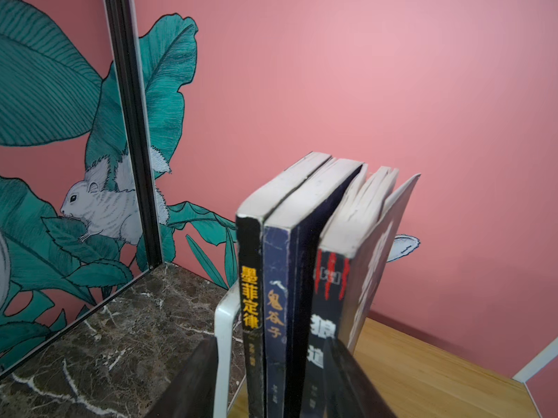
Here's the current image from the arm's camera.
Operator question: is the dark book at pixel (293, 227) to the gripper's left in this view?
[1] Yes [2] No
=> 2
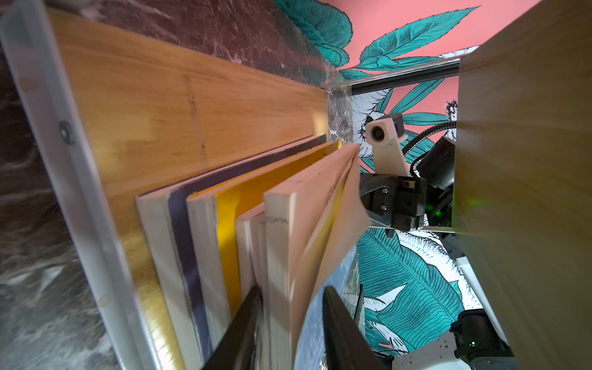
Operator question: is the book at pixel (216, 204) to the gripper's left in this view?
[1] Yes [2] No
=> 1
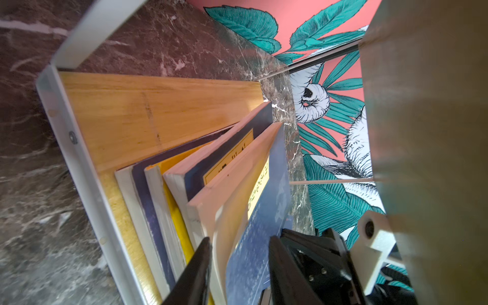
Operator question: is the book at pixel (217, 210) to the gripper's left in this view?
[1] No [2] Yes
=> 2
